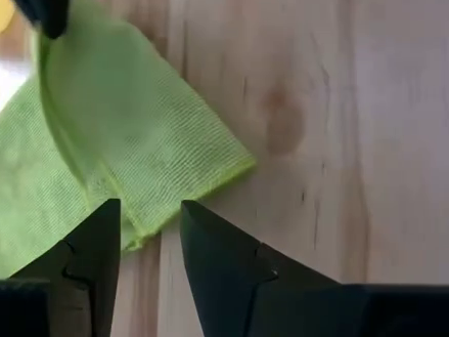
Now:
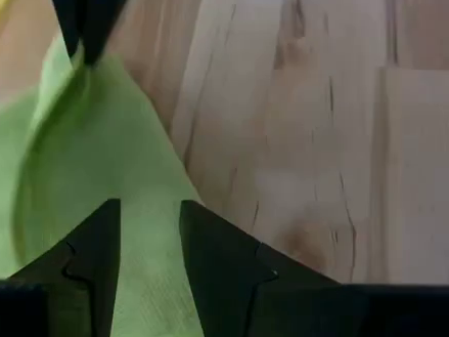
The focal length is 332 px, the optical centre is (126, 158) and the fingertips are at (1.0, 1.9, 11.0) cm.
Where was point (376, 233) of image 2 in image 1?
[345, 75]
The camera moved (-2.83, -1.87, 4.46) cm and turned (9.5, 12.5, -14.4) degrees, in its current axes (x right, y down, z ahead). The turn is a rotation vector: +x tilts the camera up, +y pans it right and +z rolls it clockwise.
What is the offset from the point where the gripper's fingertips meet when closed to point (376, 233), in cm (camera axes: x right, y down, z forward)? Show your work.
Same point in image 1: (345, 75)
Lens distortion: small
With the camera's turn undone = (345, 75) rotated by (-9.5, -12.5, 14.4) degrees = (256, 178)
Disparity in x = 256 - 376 = -120 px
Pixels from centre = 256 - 126 = 130 px
Depth = (focal length * move right - pixels from centre * move ahead) / disparity = (332 * (-2.83) - 130 * 4.46) / (-120) = (-939.56 - 579.8) / (-120) = -1519.36 / (-120) = 12.7 cm
Right of the camera = (x - centre x) * depth / focal length = (376 - 126) * 12.7 / 332 = 9.6 cm
Down from the camera = (y - centre y) * depth / focal length = (233 - 158) * 12.7 / 332 = 2.9 cm
Offset = (right, down, depth) - fingertips = (9.6, 2.9, 12.7) - (1.0, 1.9, 11.0) = (8.6, 1.0, 1.7) cm
Would the fingertips close on that exact spot? no
